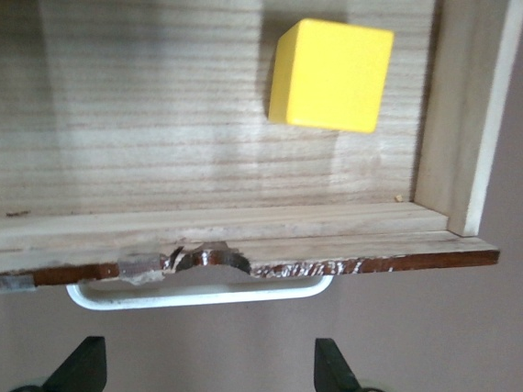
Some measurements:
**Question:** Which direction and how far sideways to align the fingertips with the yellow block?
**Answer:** For the yellow block: 5.9 cm right.

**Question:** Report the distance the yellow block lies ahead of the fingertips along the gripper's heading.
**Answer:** Approx. 2.4 cm.

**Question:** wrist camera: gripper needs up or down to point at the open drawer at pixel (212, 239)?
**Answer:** Needs to go up.

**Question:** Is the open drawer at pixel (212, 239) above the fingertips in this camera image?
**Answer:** Yes.

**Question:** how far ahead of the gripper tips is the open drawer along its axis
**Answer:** It's 4.4 cm.

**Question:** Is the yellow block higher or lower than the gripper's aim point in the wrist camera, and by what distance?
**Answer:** Looks like 13.5 cm up.

